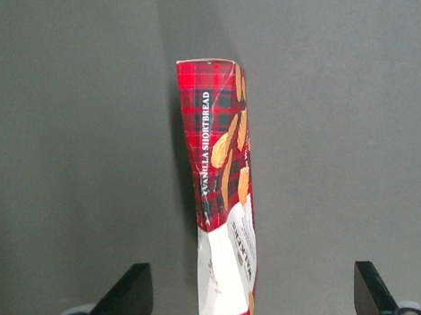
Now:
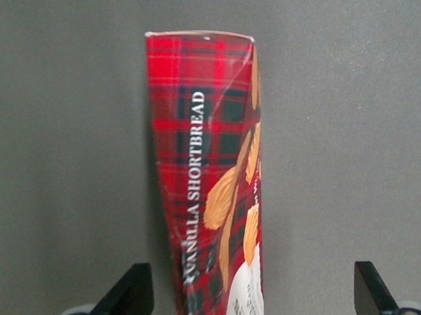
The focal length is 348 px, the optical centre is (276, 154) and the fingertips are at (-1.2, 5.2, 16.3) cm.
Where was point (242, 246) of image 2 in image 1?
[237, 191]
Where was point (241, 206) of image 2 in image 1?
[236, 165]
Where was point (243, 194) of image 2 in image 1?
[236, 156]
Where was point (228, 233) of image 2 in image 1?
[227, 177]
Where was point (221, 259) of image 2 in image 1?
[222, 190]
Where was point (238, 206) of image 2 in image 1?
[233, 164]
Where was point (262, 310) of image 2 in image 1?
[253, 239]
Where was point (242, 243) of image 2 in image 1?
[237, 189]
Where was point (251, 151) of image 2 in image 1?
[240, 128]
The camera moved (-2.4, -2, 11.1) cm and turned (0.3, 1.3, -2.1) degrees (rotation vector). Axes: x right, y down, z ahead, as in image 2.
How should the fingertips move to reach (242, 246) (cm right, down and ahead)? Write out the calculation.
Match in image 1: (237, 191)
Lens distortion: small
Corrected for the turn = (237, 191) rotated by (-0.3, -1.3, 2.1) degrees = (228, 191)
Parallax in y = 191 - 246 = -55 px
Pixels from centre = 191 - 154 = 37 px
Depth = (focal length × move down - pixels from centre × move ahead) / parallax = (348 × (-2) - 37 × 11.1) / (-55) = (-696 - 410.7) / (-55) = -1106.7 / (-55) = 20.1 cm
Right of the camera = (x - centre x) × depth / focal length = (242 - 276) × 20.1 / 348 = -2.0 cm
Down from the camera = (y - centre y) × depth / focal length = (246 - 154) × 20.1 / 348 = 5.3 cm
From the fingertips = (right, down, depth) - fingertips = (-2.0, 5.3, 20.1) - (-1.2, 5.2, 16.3) = (-0.8, 0.1, 3.8) cm
Between the fingers? no
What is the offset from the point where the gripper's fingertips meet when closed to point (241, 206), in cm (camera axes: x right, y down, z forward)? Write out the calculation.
Match in image 1: (236, 165)
Lens distortion: small
Corrected for the turn = (236, 165) rotated by (-0.3, -1.3, 2.1) degrees = (228, 165)
Parallax in y = 165 - 206 = -41 px
Pixels from centre = 165 - 154 = 11 px
Depth = (focal length × move down - pixels from centre × move ahead) / parallax = (348 × (-2) - 11 × 11.1) / (-41) = (-696 - 122.1) / (-41) = -818.1 / (-41) = 20.0 cm
Right of the camera = (x - centre x) × depth / focal length = (241 - 276) × 20.0 / 348 = -2.0 cm
Down from the camera = (y - centre y) × depth / focal length = (206 - 154) × 20.0 / 348 = 3.0 cm
From the fingertips = (right, down, depth) - fingertips = (-2.0, 3.0, 20.0) - (-1.2, 5.2, 16.3) = (-0.8, -2.2, 3.7) cm
Between the fingers? no
